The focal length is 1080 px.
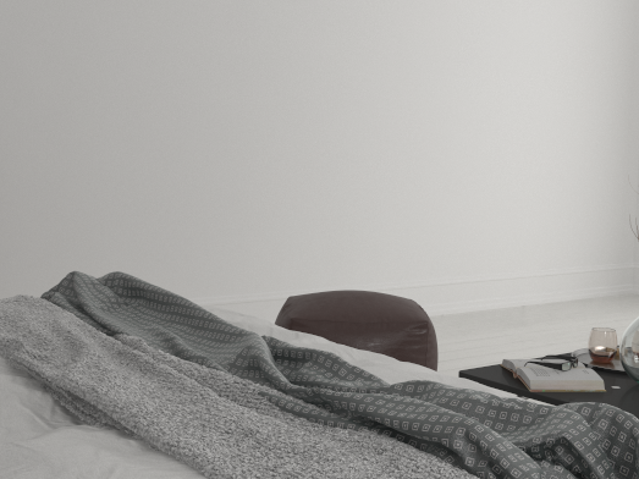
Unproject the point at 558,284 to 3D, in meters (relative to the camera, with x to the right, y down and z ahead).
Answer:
(1.53, 0.28, 6.85)

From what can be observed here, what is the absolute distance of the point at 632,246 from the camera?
7288 millimetres

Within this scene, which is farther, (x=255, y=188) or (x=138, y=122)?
(x=255, y=188)

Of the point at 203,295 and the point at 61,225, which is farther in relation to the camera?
the point at 203,295

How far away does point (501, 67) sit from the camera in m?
6.34

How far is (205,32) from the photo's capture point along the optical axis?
511 cm

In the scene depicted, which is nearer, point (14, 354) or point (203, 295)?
point (14, 354)

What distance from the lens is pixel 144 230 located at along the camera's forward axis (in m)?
5.03

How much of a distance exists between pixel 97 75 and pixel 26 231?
75cm

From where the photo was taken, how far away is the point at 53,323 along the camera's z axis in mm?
2561

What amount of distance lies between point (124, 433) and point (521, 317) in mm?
4601

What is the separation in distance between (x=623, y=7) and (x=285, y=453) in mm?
6006

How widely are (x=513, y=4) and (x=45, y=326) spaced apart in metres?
4.48

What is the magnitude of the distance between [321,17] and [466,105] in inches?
44.8

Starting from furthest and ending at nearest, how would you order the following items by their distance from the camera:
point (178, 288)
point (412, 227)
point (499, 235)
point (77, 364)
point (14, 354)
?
point (499, 235), point (412, 227), point (178, 288), point (14, 354), point (77, 364)

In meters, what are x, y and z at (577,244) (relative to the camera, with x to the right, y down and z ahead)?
(1.67, 0.04, 6.93)

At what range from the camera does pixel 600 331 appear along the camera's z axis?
3.52 metres

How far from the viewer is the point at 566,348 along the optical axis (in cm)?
534

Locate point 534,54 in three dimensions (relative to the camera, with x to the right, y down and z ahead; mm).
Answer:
(1309, -1127, 6501)

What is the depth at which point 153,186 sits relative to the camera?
16.5 ft

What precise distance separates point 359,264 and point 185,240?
109 centimetres

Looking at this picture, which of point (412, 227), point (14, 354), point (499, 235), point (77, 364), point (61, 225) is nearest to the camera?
point (77, 364)

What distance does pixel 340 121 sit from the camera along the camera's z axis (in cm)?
565
